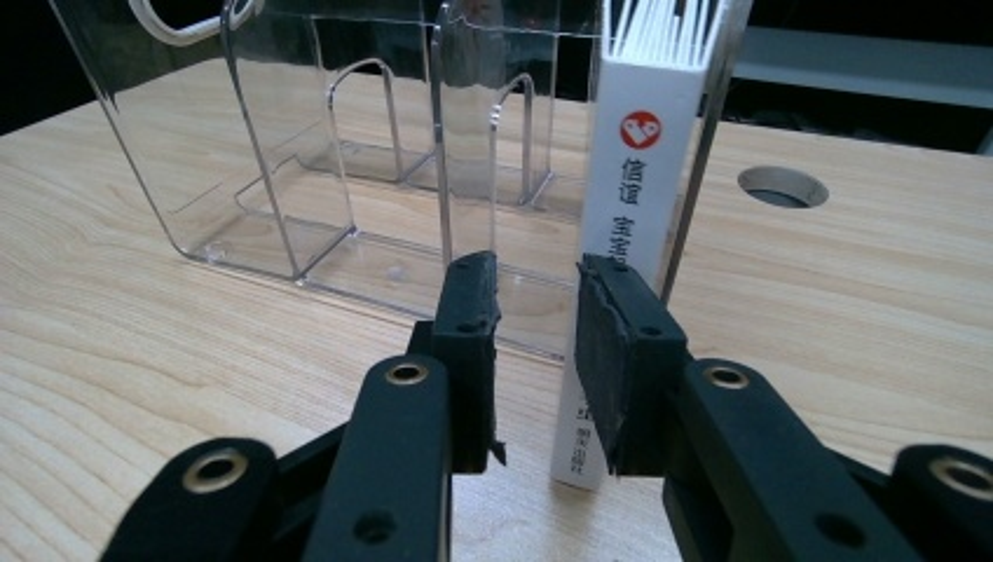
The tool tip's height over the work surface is 0.082 m.
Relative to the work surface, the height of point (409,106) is 0.048 m.
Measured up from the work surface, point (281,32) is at 0.108 m.
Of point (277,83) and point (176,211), point (277,83) is higher.
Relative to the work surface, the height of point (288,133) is 0.072 m.
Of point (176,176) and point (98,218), point (98,218) is lower.
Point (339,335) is 0.000 m above the work surface.
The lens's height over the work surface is 0.160 m.
